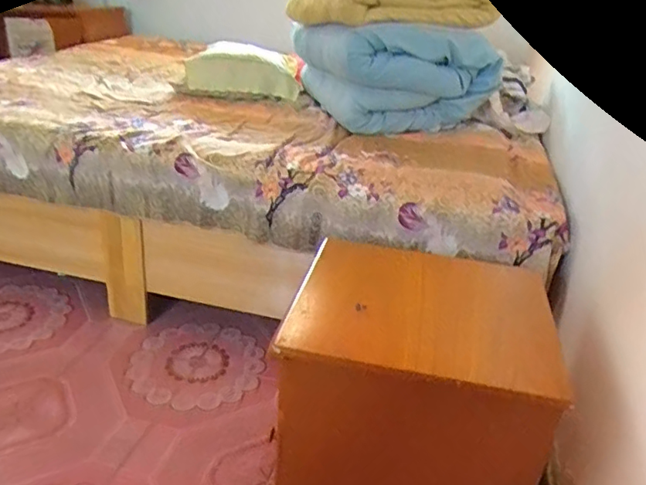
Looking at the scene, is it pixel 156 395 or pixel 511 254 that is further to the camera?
pixel 156 395

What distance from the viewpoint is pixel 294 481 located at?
100.1 cm

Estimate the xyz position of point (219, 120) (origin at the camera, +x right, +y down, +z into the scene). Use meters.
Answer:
(-0.308, -0.366, 1.662)

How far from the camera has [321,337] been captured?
843 mm

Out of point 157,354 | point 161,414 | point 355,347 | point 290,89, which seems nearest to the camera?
point 355,347

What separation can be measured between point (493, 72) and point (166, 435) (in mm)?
1327

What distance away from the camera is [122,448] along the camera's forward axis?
125.6 cm

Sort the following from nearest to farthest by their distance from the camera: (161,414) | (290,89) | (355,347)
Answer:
(355,347)
(161,414)
(290,89)

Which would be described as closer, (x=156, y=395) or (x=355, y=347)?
(x=355, y=347)

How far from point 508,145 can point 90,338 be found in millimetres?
1305

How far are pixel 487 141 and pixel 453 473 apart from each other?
1.015 meters

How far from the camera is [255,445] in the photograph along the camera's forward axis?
4.163 feet

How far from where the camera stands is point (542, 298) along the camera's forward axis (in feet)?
3.140

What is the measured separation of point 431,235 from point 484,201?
0.459 feet

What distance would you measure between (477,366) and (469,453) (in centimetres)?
14.0

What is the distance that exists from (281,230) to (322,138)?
349 millimetres

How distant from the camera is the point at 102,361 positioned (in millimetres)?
1509

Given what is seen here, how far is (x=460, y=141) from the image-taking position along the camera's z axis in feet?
5.309

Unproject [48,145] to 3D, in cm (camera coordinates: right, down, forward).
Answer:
(-69.8, -24.7, 141.6)

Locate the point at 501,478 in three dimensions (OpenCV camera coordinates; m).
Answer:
(0.265, 0.350, 0.825)

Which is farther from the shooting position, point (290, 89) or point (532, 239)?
point (290, 89)

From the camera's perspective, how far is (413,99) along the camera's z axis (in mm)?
1625

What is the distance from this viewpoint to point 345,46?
1.589m
